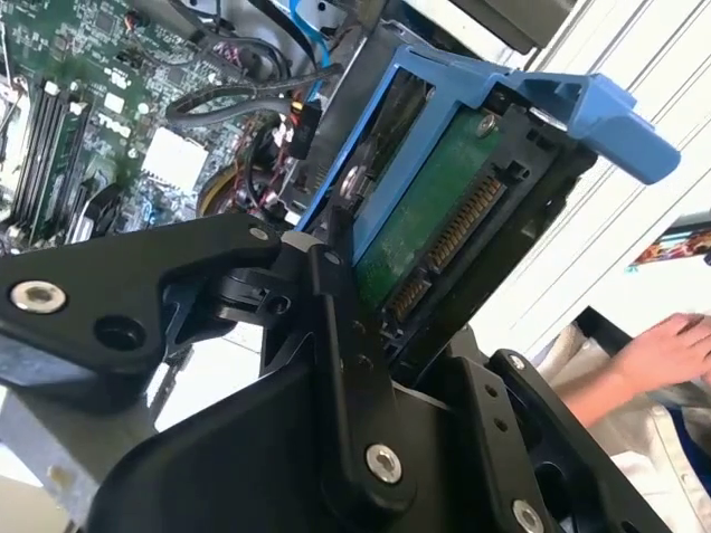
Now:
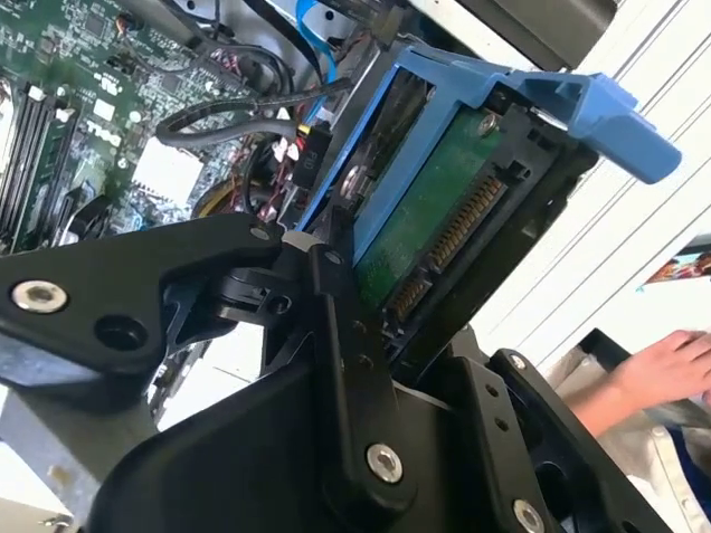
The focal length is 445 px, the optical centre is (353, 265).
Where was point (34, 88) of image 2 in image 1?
[49, 83]
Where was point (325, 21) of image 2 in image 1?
[318, 12]
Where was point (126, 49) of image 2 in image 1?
[134, 45]
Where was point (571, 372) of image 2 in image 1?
[573, 355]
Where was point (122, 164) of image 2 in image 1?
[132, 154]
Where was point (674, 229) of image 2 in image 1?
[662, 207]
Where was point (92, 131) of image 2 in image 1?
[103, 123]
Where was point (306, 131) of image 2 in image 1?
[300, 107]
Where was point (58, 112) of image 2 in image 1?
[72, 105]
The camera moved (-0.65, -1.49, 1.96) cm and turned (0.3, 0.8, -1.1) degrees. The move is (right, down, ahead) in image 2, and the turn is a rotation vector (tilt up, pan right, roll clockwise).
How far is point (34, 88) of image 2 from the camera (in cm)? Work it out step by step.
In image 1: (49, 83)
Lens distortion: small
With the camera's turn undone = (49, 83) rotated by (-0.3, -0.8, 1.1) degrees = (44, 78)
Parallax in x = 44 − 34 = 10 px
Pixels from centre = 44 − 353 = -309 px
Depth = (focal length × move right − pixels from centre × move ahead) ÷ parallax = (445 × (-0.65) − (-309) × 1.96) ÷ 10 = (-289.25 − (-605.64)) ÷ 10 = 316.39 ÷ 10 = 31.6 cm
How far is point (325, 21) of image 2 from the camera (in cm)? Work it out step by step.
In image 1: (318, 12)
Lens distortion: small
With the camera's turn undone = (318, 12) rotated by (-0.3, -0.8, 1.1) degrees = (317, 14)
Parallax in x = 317 − 325 = -8 px, too small to triangulate
Estimated depth ≈ 24.0 cm
